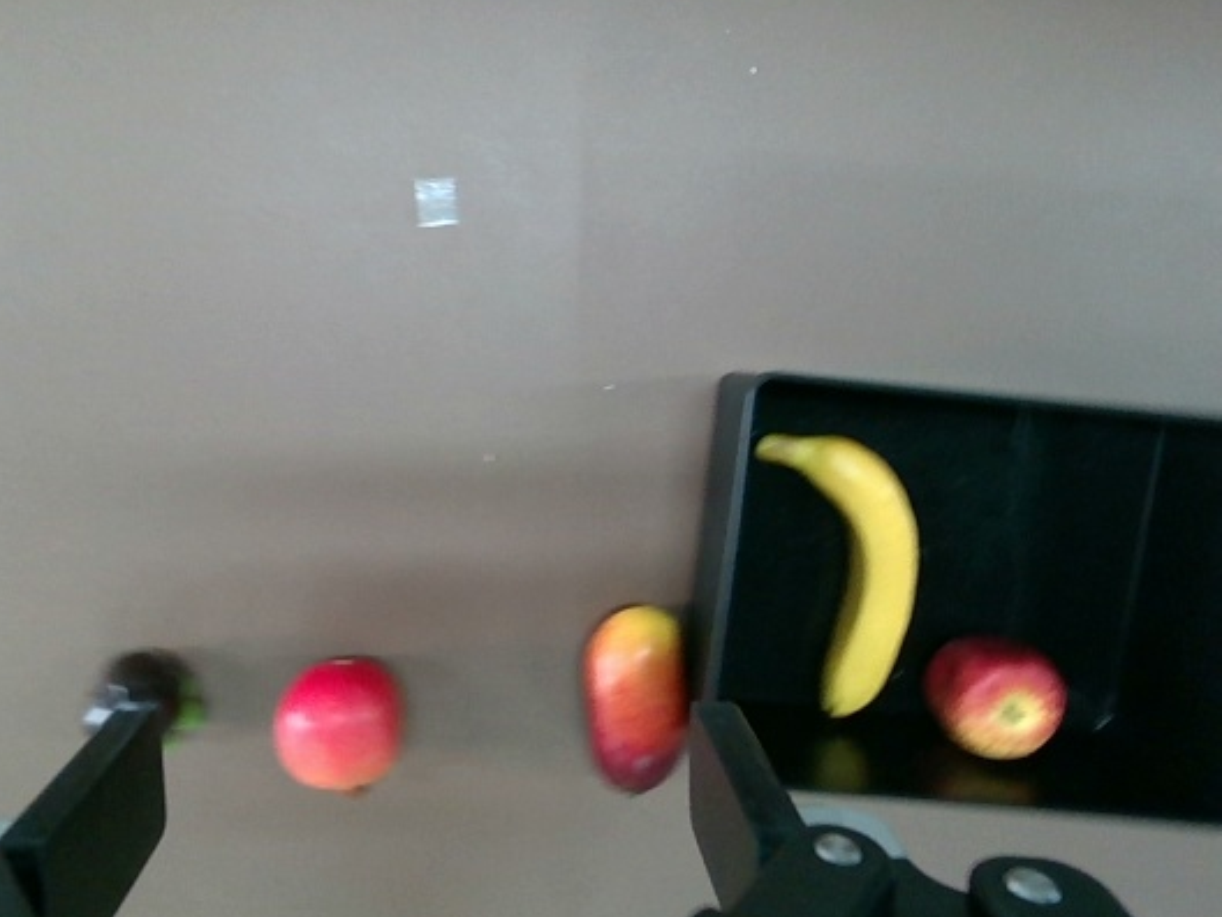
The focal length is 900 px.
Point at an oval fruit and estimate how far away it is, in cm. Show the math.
Location: (635, 698)
Opposite edges: (628, 608), (641, 792)
Size in pixels = √((641 - 628)² + (792 - 608)²) = 184 px
Actual size ≈ 11.4 cm
Depth = focal length × actual size / size in pixels = 900 × 11.4 / 184 = 55.8 cm
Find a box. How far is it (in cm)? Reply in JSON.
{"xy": [723, 515], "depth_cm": 53.0}
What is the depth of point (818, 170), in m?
0.57
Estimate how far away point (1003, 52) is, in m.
0.56
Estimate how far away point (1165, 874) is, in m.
0.63
